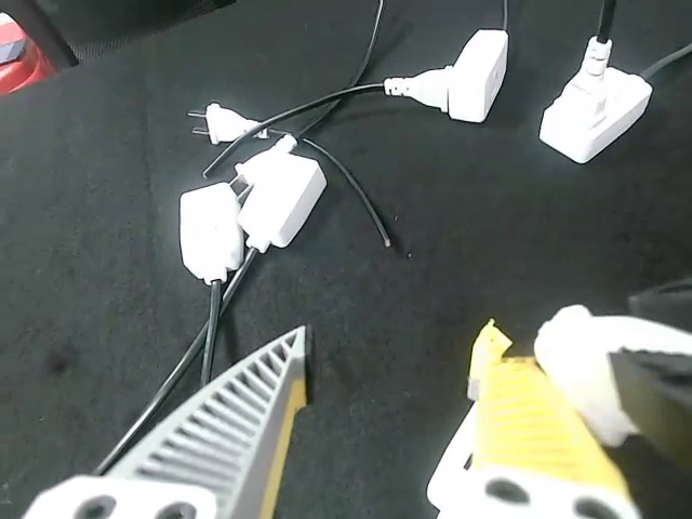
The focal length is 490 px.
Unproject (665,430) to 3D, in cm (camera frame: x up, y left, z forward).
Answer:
(-2.9, -5.3, 7.9)

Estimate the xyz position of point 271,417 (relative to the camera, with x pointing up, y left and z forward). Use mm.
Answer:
(-32, 12, 94)

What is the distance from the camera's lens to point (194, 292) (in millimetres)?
267

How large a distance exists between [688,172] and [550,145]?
0.212 ft

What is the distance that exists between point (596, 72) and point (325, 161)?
14.5 centimetres

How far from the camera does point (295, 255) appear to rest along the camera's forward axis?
0.866ft

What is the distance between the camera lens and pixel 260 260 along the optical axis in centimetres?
26.8

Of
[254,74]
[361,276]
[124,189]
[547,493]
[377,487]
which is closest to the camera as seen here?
[547,493]

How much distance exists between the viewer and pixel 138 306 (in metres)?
0.27

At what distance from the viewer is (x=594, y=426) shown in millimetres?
94

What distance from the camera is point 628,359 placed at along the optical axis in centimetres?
8.7

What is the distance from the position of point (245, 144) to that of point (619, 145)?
214 mm

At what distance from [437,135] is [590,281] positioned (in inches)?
4.62

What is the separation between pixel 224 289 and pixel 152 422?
0.07 meters

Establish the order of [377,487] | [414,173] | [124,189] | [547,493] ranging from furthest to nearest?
[124,189] → [414,173] → [377,487] → [547,493]

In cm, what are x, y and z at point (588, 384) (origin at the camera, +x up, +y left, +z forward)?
(-2.5, -4.9, 9.4)

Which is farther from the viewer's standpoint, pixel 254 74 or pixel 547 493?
pixel 254 74

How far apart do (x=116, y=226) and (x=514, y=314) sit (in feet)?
0.77

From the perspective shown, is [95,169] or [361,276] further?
[95,169]

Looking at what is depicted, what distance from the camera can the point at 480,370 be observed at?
0.11 meters

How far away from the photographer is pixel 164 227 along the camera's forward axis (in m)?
0.30

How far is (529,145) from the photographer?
0.883ft

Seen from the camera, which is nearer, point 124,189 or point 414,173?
point 414,173
